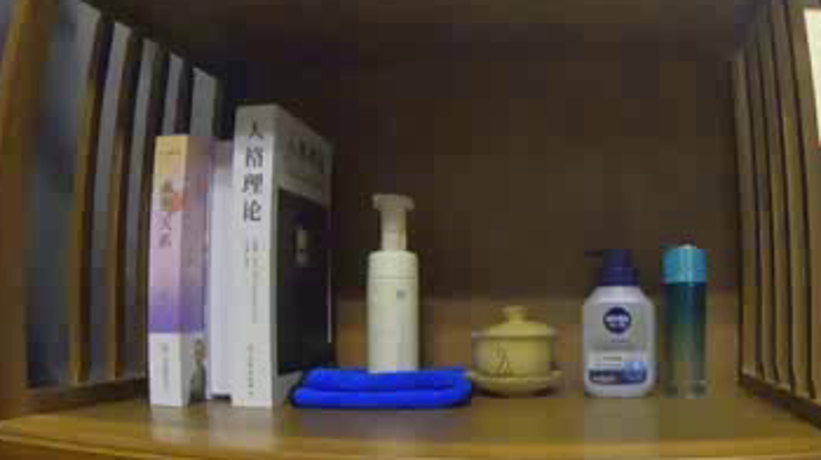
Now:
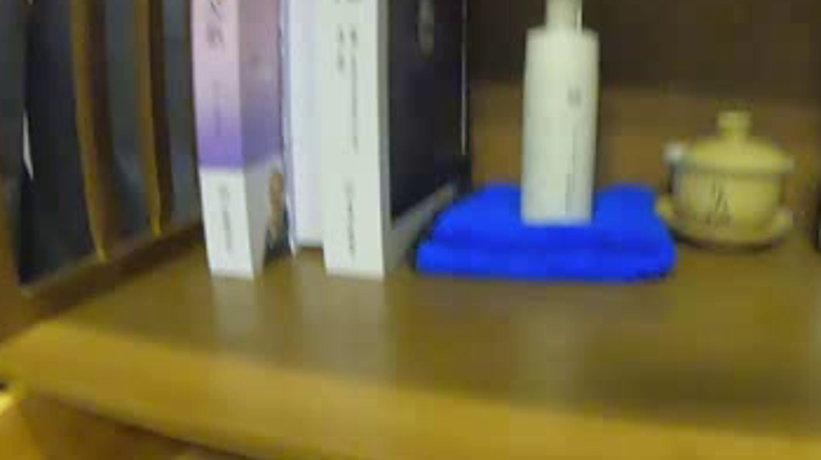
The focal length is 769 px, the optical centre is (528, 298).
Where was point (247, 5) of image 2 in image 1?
[187, 223]
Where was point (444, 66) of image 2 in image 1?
[315, 272]
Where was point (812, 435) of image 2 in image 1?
[532, 447]
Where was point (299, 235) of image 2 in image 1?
[212, 388]
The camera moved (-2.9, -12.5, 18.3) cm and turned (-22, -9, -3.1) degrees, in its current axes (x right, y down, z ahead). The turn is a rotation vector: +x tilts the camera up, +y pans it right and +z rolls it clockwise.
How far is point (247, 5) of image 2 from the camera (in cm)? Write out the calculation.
In image 1: (187, 223)
Lens distortion: too large to triangulate
Depth ~ 35.4 cm
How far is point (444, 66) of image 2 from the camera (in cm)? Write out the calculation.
In image 1: (315, 272)
Lens distortion: too large to triangulate
Depth ~ 46.3 cm
